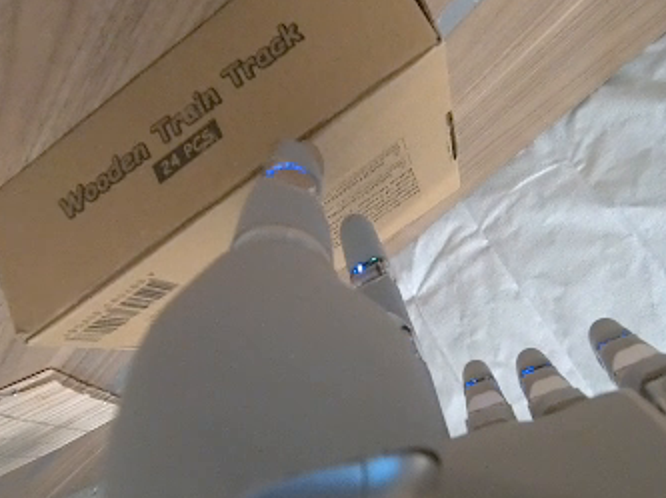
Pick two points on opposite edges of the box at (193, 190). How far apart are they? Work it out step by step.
Physical size ≈ 20.2 cm
Edges: (10, 313), (434, 30)
Size in the image = √((434 − 10)² + (313 − 30)²) = 510 px
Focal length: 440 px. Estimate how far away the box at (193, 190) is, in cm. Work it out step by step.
Distance = focal length × physical size ÷ size in the image = 440 × 20.2 ÷ 510 = 17.4 cm
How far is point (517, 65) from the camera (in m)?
0.33
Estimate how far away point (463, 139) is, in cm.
39.3
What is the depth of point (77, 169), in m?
0.19
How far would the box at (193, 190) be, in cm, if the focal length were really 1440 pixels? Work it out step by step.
Distance = focal length × physical size ÷ size in the image = 1440 × 20.2 ÷ 510 = 57.0 cm
